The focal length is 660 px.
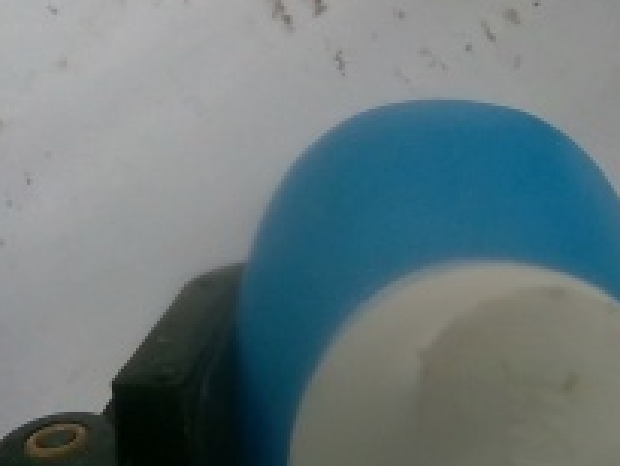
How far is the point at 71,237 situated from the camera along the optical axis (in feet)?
0.80

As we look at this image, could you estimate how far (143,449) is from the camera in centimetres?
7.1

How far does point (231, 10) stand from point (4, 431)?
0.571ft

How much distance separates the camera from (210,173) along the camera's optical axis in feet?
0.79

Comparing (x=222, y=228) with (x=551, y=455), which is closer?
(x=551, y=455)

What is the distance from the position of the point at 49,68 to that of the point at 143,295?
3.41 inches

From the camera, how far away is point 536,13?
0.23m

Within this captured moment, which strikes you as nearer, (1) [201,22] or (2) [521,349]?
(2) [521,349]

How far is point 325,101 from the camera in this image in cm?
23.7

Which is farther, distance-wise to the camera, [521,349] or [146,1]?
[146,1]

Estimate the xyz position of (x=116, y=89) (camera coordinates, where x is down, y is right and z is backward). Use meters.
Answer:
(-0.050, -0.068, -0.242)

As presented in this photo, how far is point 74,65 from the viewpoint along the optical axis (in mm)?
243

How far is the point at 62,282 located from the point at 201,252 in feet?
0.17

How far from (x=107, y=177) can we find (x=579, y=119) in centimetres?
17.0

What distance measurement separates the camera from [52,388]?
24.7 cm

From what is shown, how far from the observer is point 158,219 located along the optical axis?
0.24 meters

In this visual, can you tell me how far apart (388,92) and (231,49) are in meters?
0.06

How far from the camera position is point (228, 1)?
0.24 meters

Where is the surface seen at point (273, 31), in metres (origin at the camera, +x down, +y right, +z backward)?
(-0.071, -0.012, -0.238)

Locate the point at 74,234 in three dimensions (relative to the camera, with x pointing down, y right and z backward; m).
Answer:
(0.001, -0.084, -0.245)

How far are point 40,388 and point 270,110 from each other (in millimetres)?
132
